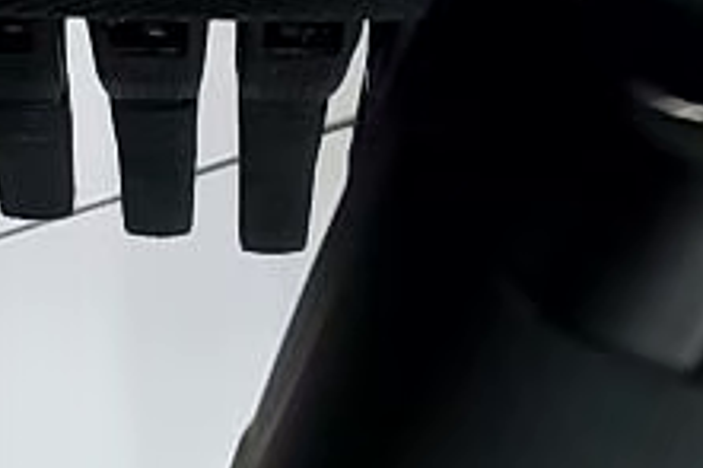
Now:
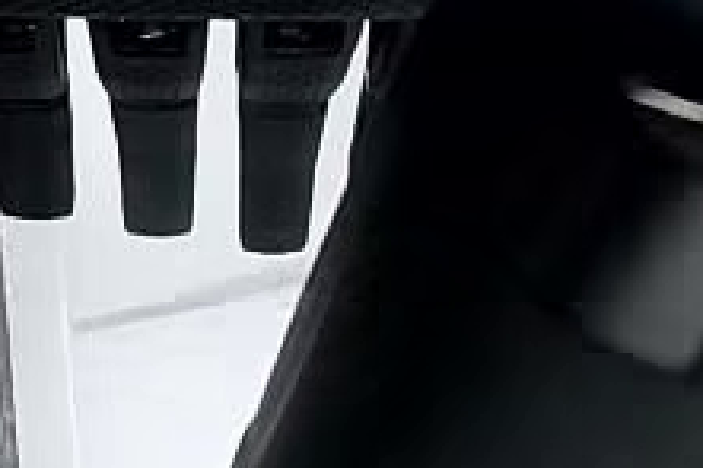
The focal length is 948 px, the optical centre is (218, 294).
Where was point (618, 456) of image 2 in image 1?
on the gripper
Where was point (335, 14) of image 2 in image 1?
on the gripper
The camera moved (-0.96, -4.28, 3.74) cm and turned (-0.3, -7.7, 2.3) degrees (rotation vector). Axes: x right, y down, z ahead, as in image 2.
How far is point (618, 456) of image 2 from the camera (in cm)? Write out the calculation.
Match in image 1: it moves with the camera, so can't triangulate
Depth ~ 4.8 cm
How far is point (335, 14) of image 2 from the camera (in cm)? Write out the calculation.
Match in image 1: it moves with the camera, so can't triangulate
Depth ~ 7.6 cm
